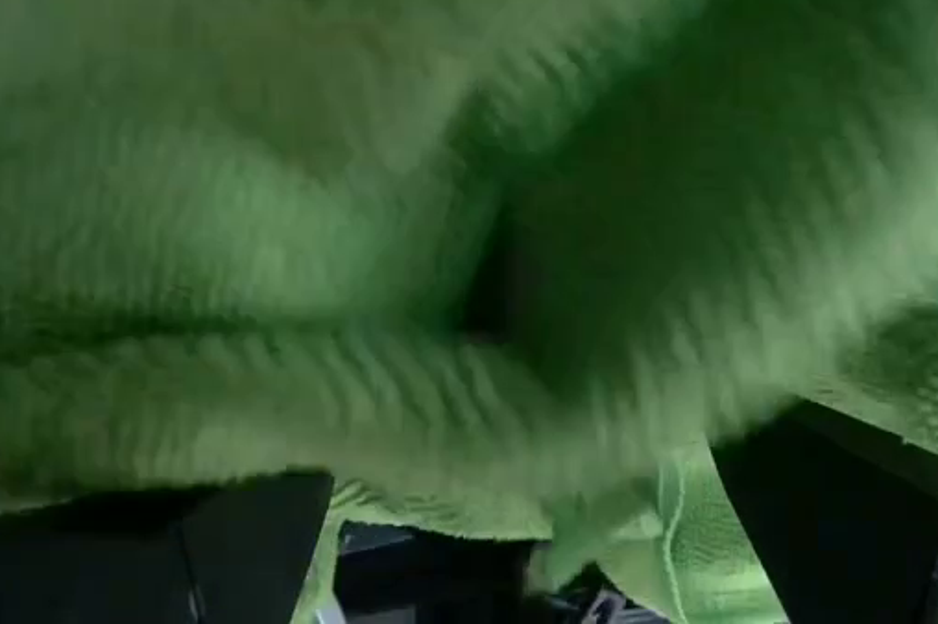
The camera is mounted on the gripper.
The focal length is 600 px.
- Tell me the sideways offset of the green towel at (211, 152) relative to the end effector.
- Left: 3.7 centimeters
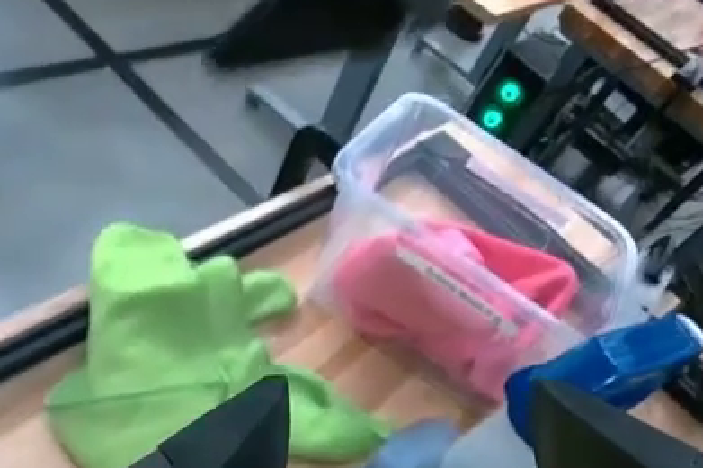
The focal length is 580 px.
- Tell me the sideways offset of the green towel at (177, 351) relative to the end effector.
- Left: 14.5 centimeters
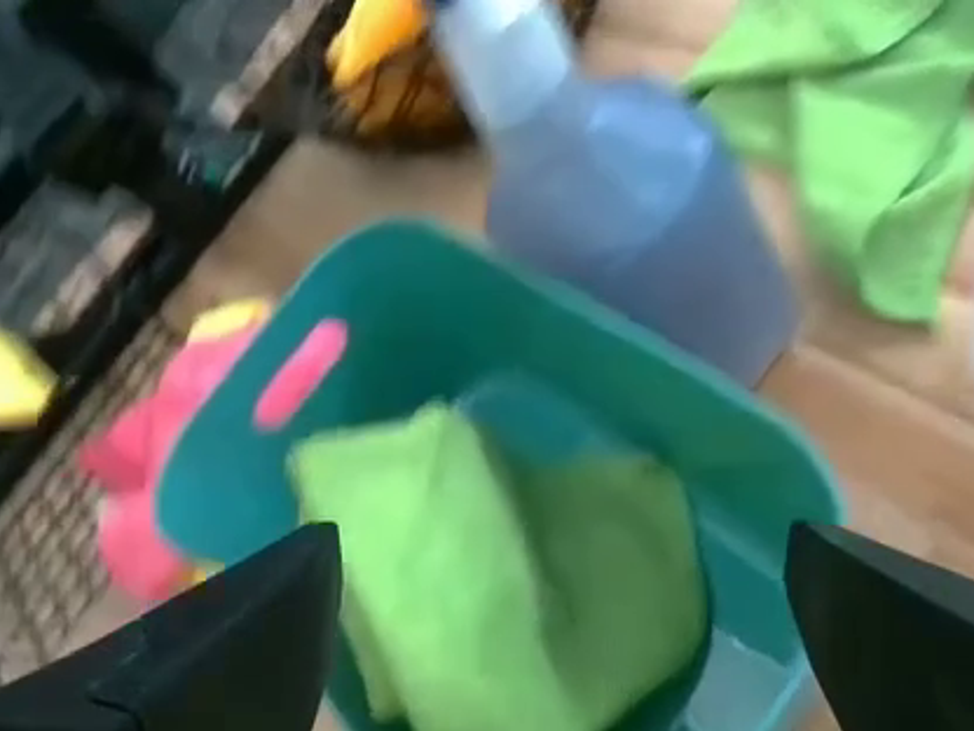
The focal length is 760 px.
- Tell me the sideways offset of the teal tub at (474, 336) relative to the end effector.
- Left: 2.5 centimeters
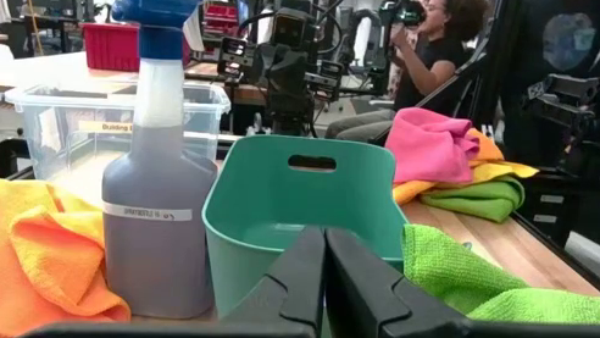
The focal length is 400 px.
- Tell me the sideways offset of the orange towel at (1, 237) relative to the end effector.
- Left: 24.7 centimeters
